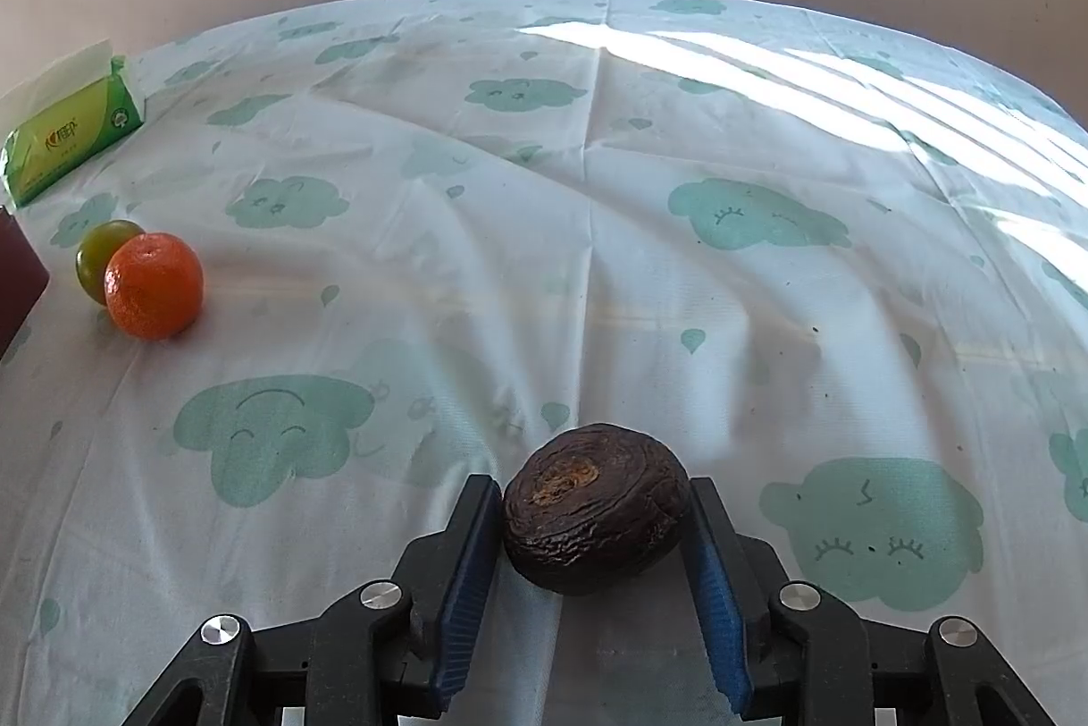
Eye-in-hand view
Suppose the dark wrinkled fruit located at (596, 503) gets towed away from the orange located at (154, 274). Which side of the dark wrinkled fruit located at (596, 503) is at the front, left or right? right
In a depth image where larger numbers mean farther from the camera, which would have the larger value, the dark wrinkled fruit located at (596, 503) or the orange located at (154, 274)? the orange
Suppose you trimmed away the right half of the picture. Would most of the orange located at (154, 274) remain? yes
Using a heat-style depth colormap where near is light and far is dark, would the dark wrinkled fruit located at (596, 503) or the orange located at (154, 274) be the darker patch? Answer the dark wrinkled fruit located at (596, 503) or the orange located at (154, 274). the orange
